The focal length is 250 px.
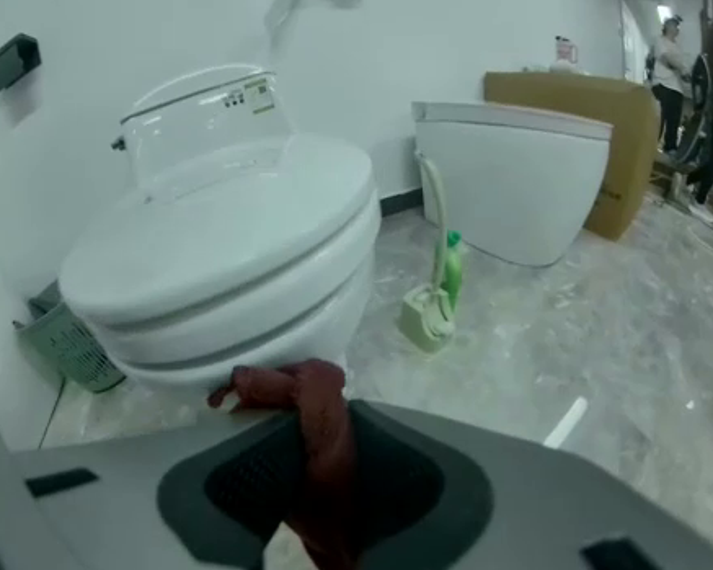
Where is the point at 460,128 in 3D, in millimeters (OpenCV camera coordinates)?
(351, -506, 708)

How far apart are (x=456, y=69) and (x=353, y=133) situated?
0.661 meters

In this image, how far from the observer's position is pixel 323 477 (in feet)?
0.306

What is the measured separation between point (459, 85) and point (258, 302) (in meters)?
1.447

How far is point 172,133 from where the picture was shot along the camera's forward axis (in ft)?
1.280

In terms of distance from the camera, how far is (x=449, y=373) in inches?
20.68

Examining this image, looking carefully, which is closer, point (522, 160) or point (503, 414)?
point (503, 414)

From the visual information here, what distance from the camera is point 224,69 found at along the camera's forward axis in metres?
0.386

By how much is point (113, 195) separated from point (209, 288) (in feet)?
3.157

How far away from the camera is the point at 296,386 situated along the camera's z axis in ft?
0.324

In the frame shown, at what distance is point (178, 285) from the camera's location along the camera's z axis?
8.9 cm

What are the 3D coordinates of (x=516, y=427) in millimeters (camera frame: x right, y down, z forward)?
(319, 277, 413)

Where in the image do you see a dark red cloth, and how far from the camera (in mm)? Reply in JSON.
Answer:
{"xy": [284, 387], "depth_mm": 99}

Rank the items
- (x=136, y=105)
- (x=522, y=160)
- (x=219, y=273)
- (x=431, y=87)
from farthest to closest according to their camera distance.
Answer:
(x=431, y=87) > (x=522, y=160) > (x=136, y=105) > (x=219, y=273)

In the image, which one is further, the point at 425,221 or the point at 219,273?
the point at 425,221

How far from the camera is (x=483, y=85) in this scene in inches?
41.38

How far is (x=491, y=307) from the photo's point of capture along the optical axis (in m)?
0.664

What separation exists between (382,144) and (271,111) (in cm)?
65.4
